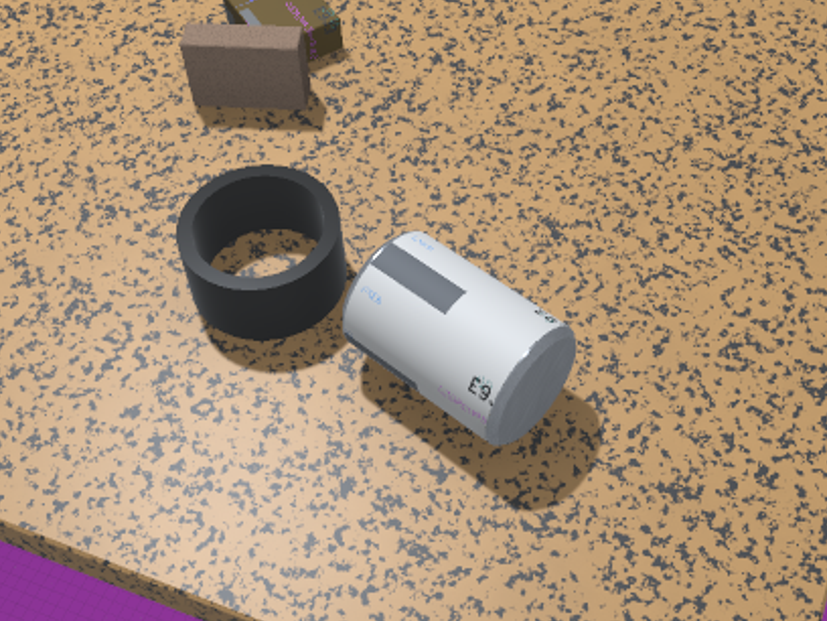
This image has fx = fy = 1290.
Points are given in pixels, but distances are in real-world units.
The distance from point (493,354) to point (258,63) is 11 inches.
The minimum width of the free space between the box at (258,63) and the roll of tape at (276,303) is 4 inches.
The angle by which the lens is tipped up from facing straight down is 37 deg.
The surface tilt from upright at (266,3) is 90 deg.
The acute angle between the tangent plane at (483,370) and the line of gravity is 51 deg.
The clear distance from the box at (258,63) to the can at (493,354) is 7 inches.
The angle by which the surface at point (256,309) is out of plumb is 0 deg.
